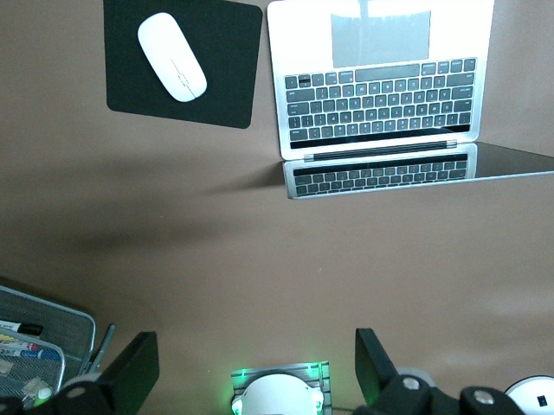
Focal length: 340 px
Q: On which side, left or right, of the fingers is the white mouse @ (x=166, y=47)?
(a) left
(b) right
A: (a)
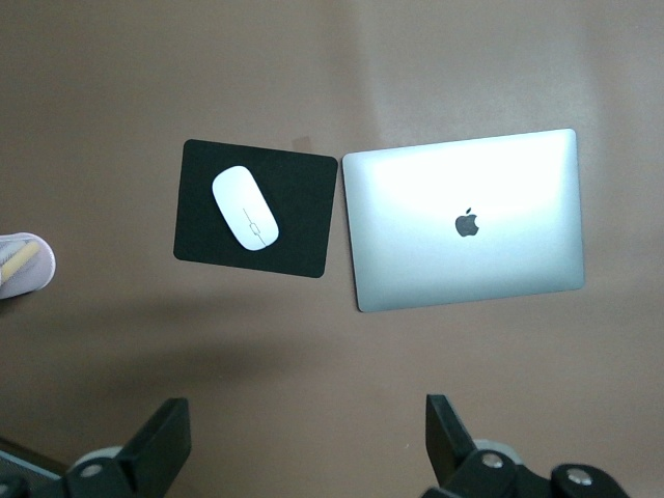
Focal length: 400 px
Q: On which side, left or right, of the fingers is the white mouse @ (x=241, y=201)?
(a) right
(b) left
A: (b)
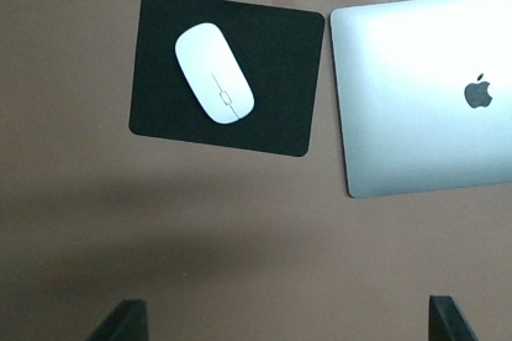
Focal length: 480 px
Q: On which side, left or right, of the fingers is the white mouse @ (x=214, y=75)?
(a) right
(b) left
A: (b)
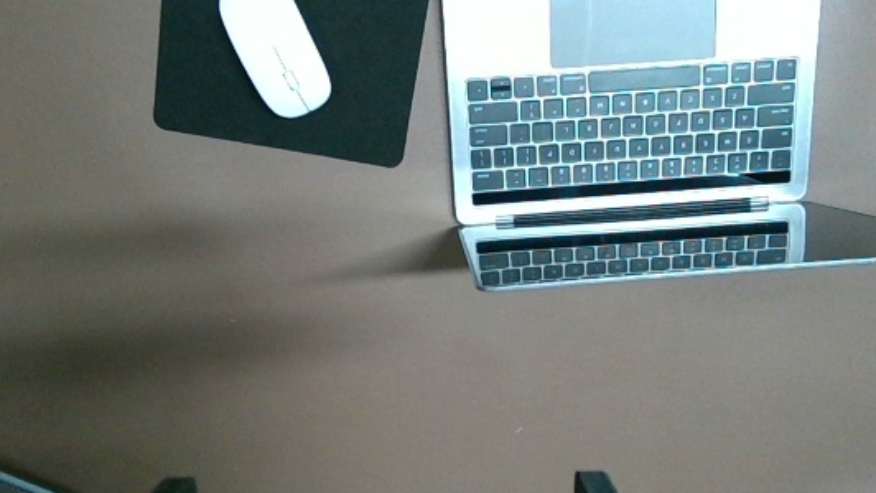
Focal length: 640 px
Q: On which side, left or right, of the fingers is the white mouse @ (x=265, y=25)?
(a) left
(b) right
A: (a)
